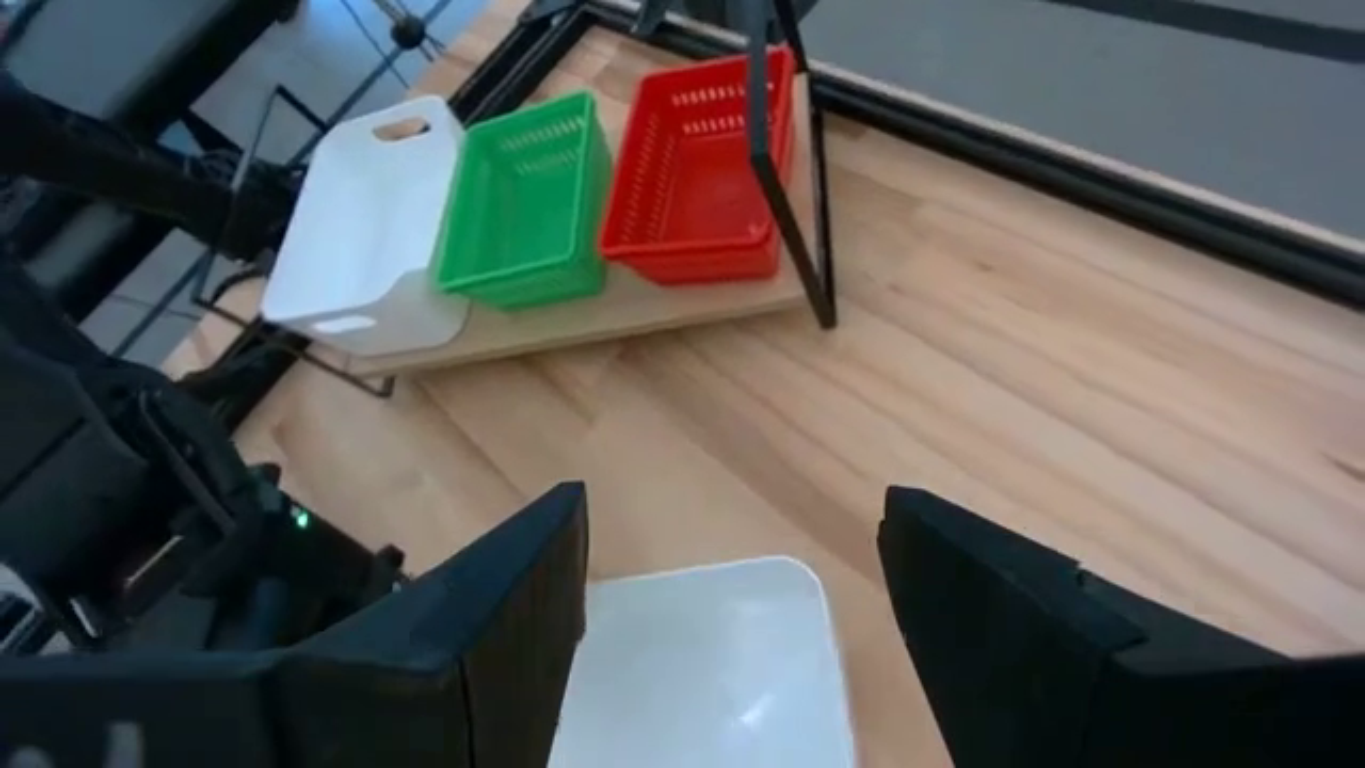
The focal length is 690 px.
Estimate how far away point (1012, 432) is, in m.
0.406
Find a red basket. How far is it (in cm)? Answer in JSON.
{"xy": [662, 222], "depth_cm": 50.5}
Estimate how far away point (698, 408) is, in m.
0.492
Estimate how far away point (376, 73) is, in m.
2.401
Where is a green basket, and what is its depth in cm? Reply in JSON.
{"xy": [515, 244], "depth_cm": 56.7}
